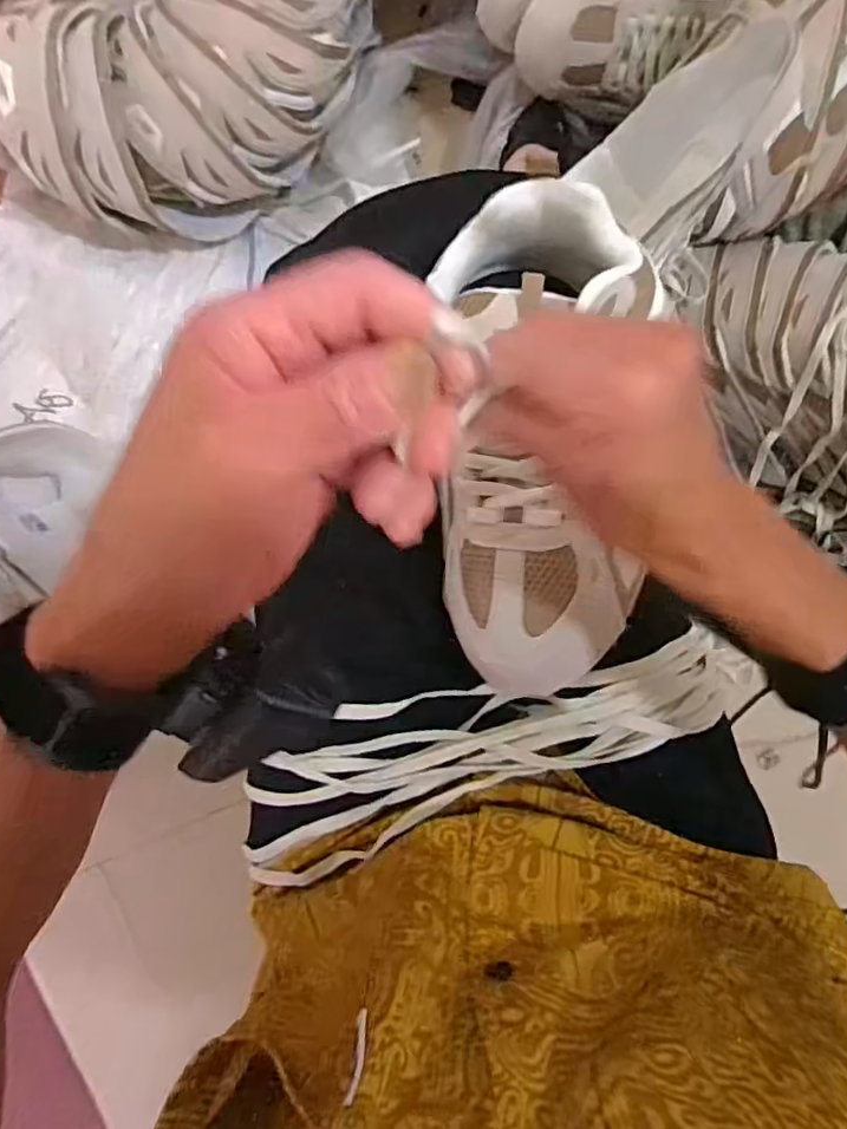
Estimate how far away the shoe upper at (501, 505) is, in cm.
34.8
